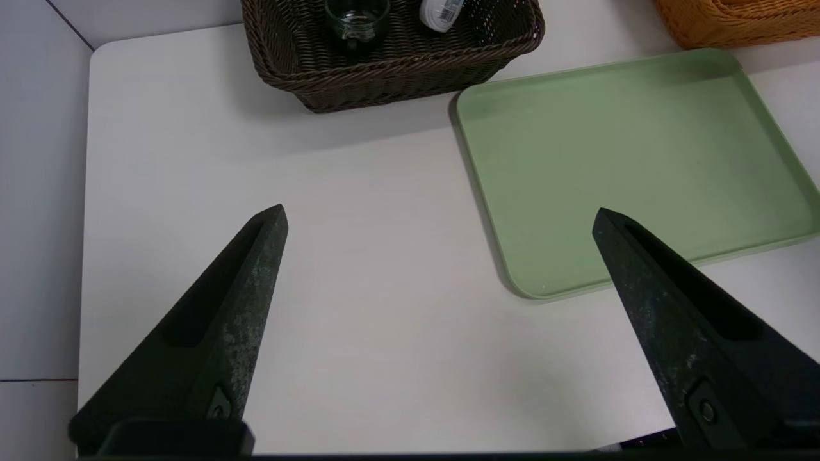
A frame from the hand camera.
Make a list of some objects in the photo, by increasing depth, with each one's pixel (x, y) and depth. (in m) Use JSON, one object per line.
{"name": "green tray", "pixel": [683, 145], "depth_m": 0.496}
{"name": "dark brown wicker basket", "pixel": [292, 50], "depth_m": 0.503}

